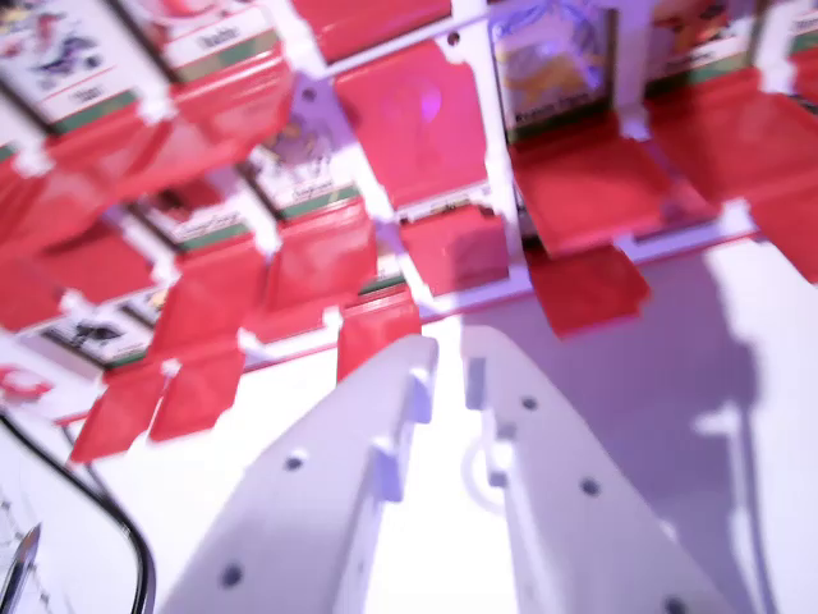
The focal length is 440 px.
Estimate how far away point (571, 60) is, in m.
0.096
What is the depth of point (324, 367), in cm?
17.3
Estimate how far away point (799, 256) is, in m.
0.113
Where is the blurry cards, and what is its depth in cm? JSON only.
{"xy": [543, 64], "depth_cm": 9.6}
